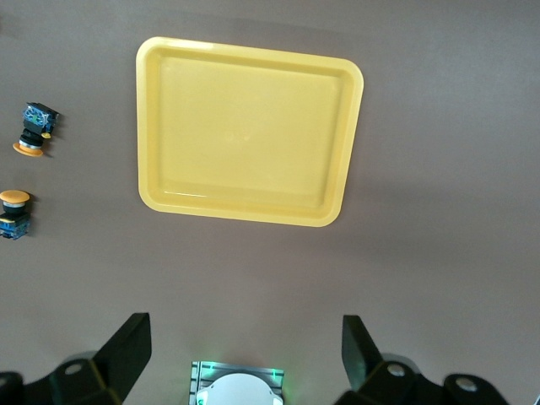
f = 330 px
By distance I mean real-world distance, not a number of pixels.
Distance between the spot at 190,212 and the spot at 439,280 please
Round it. 48 cm
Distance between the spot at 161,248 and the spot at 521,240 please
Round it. 66 cm
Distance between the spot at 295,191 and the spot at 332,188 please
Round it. 6 cm
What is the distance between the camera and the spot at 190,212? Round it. 55 cm
